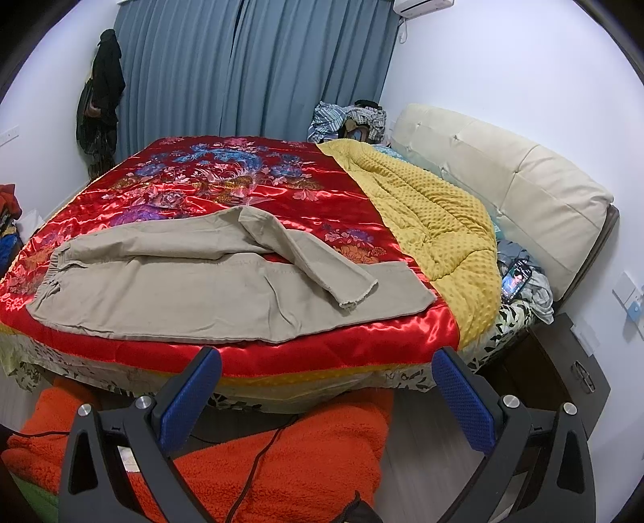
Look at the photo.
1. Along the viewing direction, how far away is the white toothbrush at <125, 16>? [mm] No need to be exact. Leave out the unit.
not found
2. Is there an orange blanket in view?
yes
